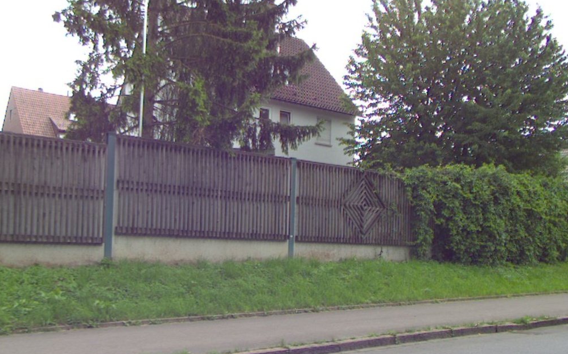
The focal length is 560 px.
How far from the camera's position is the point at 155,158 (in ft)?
40.0

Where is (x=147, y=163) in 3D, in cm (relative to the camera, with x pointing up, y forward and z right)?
(30, 1211, -301)

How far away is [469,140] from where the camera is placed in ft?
79.2

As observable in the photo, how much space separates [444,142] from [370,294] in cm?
1270

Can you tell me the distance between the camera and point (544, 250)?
2070 cm

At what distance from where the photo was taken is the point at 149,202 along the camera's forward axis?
1207cm

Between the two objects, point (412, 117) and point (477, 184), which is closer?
point (477, 184)

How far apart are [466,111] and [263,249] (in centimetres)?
1317

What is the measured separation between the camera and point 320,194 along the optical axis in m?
15.3

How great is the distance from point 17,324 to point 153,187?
487 cm

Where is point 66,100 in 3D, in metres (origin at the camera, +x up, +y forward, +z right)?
(1.87, 13.54, -5.41)

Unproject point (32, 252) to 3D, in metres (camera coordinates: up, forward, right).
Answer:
(-1.41, 10.40, -4.95)

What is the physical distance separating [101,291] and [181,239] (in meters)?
3.33

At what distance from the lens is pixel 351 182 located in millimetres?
16027

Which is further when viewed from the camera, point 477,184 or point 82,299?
point 477,184

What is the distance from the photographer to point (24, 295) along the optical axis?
28.1 ft

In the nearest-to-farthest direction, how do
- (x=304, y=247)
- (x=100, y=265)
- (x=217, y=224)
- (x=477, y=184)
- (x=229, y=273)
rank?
1. (x=100, y=265)
2. (x=229, y=273)
3. (x=217, y=224)
4. (x=304, y=247)
5. (x=477, y=184)

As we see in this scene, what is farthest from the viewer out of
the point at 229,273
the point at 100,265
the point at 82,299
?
the point at 229,273

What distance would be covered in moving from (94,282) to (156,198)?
2.81m

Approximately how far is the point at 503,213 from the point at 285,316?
1153 centimetres

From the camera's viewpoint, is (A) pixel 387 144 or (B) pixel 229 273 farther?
(A) pixel 387 144

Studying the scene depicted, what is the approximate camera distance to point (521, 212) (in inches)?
781

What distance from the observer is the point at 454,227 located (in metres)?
17.8
